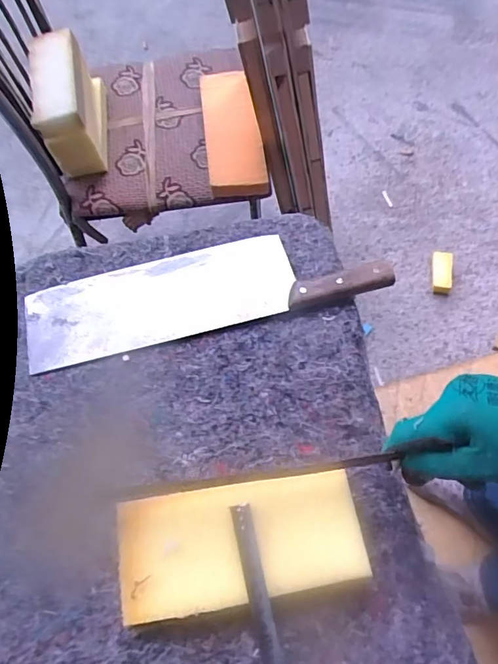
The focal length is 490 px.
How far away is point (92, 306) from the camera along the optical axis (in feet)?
1.804

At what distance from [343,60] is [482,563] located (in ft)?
5.225

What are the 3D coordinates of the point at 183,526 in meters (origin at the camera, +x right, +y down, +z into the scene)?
(-0.054, 0.160, 0.406)

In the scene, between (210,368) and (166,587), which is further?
(210,368)

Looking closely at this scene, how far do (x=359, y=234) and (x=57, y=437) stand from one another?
41.74 inches

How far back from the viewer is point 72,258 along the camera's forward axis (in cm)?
57.9

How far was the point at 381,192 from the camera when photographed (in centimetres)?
142.6

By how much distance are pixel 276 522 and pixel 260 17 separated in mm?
599

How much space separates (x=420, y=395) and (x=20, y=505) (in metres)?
0.947

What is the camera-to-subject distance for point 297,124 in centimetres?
82.3

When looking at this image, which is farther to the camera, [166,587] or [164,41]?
[164,41]

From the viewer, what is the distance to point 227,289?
556 mm

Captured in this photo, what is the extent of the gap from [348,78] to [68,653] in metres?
1.750

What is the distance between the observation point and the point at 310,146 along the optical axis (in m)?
0.875

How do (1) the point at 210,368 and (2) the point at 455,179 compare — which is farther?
(2) the point at 455,179

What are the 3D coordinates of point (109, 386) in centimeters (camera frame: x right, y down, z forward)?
(-14.3, 5.6, 50.6)

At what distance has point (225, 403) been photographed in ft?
1.630

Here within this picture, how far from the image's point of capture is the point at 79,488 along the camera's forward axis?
457mm

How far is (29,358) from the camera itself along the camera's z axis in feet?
1.708

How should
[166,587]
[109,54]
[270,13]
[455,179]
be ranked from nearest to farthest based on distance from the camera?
[166,587]
[270,13]
[455,179]
[109,54]

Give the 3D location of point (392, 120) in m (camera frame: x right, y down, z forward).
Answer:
(0.449, -0.660, 1.543)

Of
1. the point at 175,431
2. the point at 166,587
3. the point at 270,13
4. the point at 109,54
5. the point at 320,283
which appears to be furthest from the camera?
the point at 109,54

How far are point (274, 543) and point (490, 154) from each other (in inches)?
56.90
